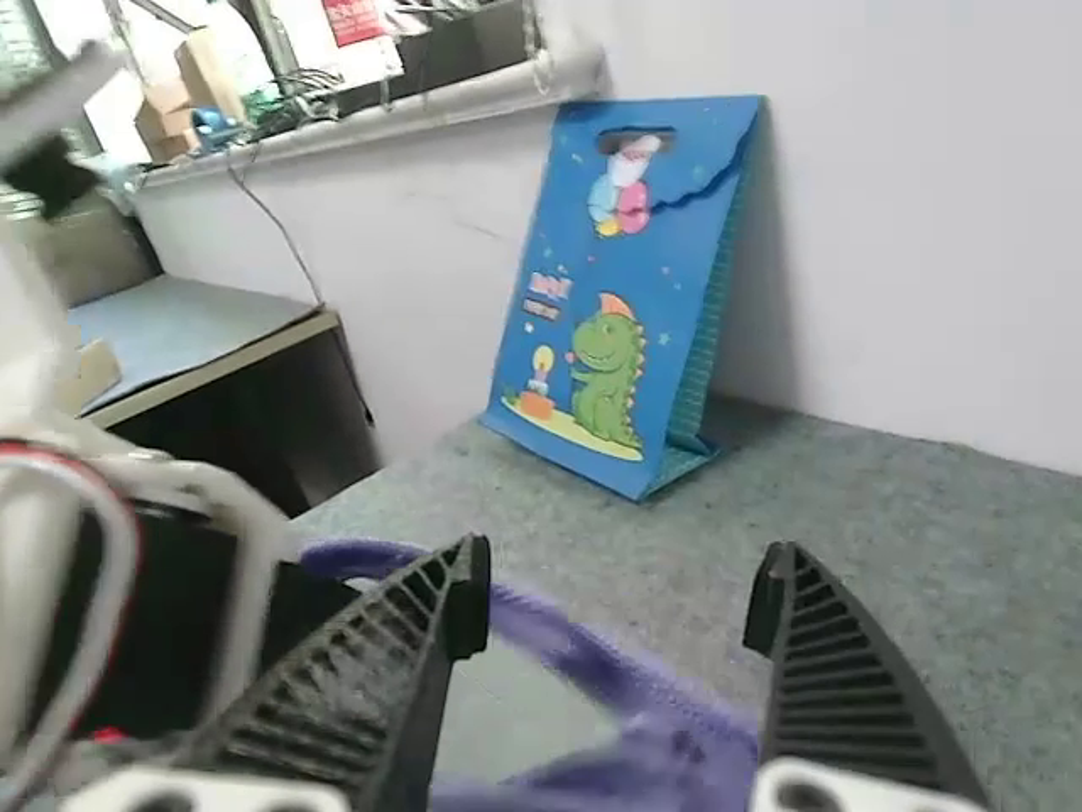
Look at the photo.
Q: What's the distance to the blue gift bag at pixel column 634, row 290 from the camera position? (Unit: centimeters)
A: 52.0
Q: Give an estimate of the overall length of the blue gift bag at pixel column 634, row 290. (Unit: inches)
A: 10.5
